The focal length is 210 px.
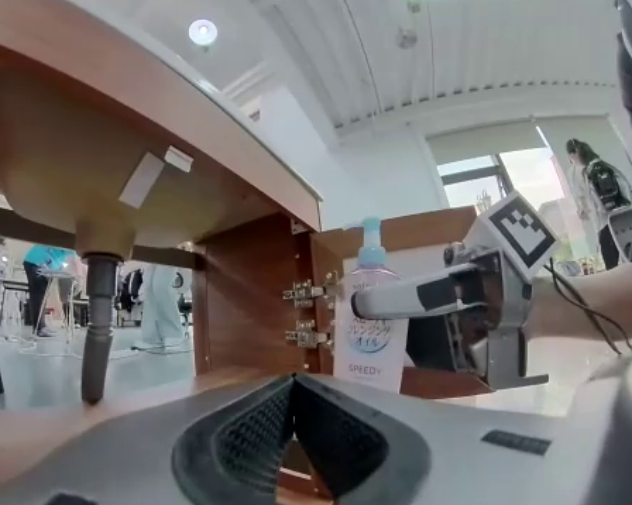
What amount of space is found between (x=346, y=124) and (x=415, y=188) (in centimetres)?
125.7

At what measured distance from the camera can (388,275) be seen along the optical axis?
0.651 ft

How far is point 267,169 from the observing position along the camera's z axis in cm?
25.4

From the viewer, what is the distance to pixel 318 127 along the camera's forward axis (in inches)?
93.59

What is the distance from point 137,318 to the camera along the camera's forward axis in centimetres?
372.6

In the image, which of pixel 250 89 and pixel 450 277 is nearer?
pixel 450 277

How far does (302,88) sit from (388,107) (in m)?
1.251

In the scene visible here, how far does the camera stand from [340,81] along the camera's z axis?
2037 mm

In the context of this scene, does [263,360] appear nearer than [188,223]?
No

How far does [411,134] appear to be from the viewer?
8.038 feet

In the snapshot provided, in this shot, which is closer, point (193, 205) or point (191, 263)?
point (193, 205)

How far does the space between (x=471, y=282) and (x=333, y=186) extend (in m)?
2.696

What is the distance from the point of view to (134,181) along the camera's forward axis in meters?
0.176

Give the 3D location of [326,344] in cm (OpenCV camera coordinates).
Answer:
(2.1, 16.0, 35.0)

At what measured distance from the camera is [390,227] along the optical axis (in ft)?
1.093

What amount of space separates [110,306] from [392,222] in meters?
0.408

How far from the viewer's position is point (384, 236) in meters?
0.335

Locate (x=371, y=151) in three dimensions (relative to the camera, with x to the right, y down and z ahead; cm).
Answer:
(72.2, -128.3, 259.9)

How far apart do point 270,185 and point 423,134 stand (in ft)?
9.742

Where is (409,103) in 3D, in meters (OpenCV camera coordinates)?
(1.232, -1.907, 2.389)

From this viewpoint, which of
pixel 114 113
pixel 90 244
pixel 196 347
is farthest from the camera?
pixel 196 347

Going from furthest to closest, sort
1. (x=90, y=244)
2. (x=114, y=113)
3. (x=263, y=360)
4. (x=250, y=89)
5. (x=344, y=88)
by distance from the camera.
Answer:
(x=250, y=89)
(x=344, y=88)
(x=263, y=360)
(x=90, y=244)
(x=114, y=113)

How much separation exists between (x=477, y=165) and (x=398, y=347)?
10.205ft
